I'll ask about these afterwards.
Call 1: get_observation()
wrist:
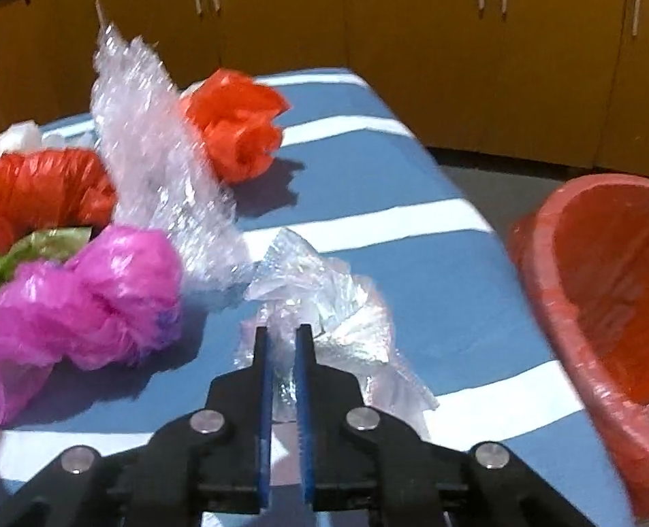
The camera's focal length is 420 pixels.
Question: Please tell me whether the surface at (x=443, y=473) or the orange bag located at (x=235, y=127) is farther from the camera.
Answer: The orange bag located at (x=235, y=127)

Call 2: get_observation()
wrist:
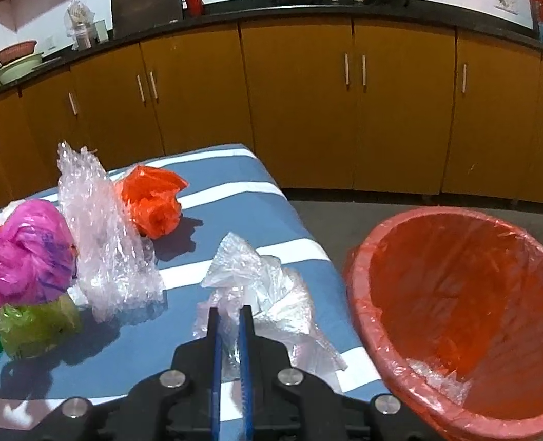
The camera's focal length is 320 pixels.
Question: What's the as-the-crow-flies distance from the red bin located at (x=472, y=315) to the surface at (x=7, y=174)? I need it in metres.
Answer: 1.741 meters

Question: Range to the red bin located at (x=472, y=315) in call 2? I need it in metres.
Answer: 0.363 meters

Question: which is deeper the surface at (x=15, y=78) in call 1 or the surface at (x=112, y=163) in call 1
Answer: The surface at (x=15, y=78) in call 1

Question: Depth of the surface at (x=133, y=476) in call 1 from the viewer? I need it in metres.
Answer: 0.060 meters

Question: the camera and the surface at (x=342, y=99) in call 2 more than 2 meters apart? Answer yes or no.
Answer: No

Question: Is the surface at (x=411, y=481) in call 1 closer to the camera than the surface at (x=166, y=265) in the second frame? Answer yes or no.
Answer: Yes

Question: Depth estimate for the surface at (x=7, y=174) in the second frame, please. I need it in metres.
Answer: 1.107 meters

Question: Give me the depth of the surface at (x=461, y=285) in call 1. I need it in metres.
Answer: 0.220 meters

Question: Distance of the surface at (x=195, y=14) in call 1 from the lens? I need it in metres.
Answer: 1.002 meters

